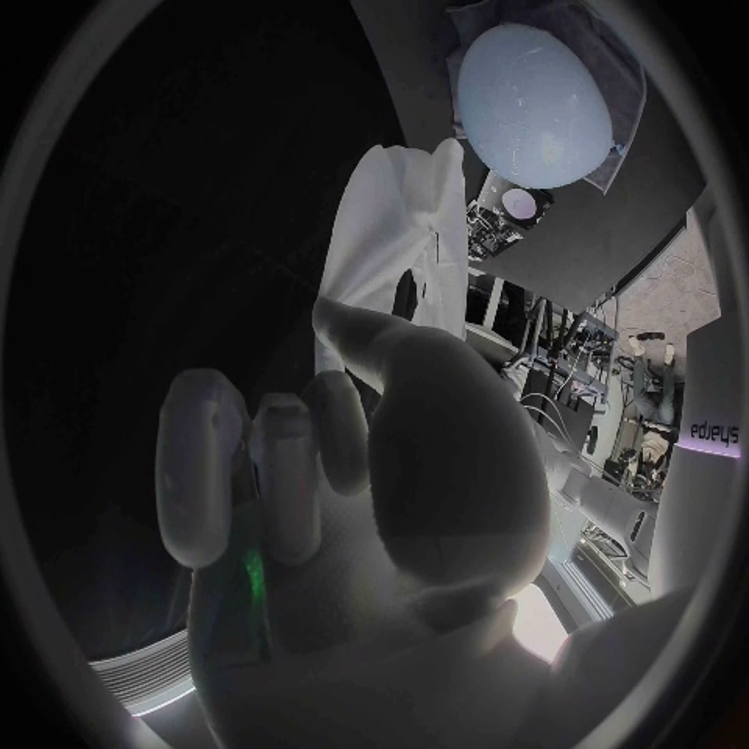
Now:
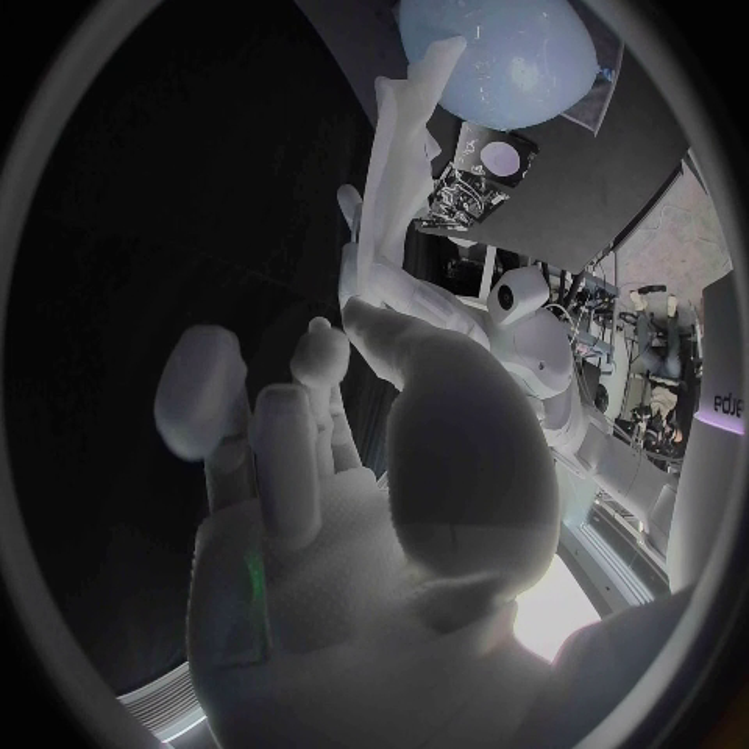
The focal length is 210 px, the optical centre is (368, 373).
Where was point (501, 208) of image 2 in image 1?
[515, 247]
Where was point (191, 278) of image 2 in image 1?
[223, 260]
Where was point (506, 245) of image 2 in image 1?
[514, 280]
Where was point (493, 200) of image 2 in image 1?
[508, 238]
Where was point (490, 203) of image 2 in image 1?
[505, 241]
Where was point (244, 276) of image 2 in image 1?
[271, 269]
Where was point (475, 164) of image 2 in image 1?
[496, 205]
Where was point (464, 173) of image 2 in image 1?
[485, 211]
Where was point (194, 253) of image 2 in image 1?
[229, 237]
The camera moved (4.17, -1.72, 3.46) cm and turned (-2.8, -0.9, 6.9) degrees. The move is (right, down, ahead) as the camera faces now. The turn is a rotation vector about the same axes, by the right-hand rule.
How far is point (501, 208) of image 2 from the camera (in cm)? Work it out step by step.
In image 1: (515, 247)
Lens distortion: too large to triangulate
Estimated depth ≈ 42.1 cm
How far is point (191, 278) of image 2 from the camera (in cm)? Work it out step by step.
In image 1: (223, 260)
Lens distortion: too large to triangulate
Estimated depth ≈ 34.6 cm
